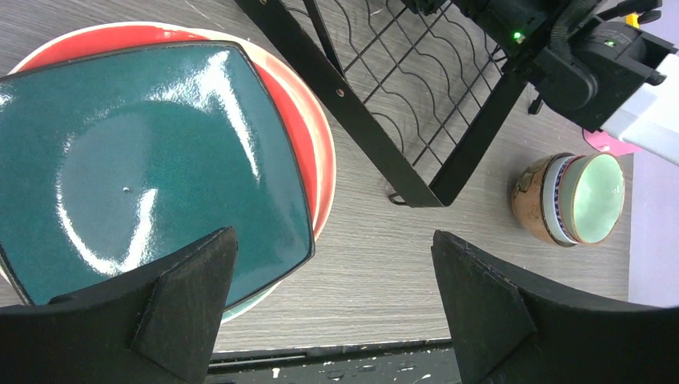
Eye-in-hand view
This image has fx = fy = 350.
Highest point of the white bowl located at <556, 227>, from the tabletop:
7.8 centimetres
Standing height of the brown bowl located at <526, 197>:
5.6 centimetres
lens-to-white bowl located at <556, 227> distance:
43.5 centimetres
